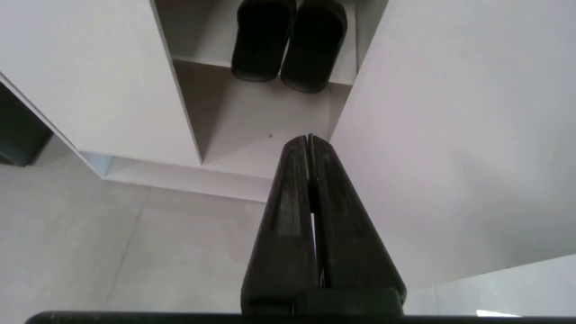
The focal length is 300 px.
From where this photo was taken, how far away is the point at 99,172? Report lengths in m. 0.768 m.
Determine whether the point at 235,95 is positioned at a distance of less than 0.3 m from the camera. Nope.
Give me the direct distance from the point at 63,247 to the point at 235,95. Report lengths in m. 0.570 m.
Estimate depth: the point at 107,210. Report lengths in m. 0.774 m.
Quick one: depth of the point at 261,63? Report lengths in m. 0.490 m.
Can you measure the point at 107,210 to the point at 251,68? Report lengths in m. 0.580 m.
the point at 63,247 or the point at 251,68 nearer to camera The point at 251,68.
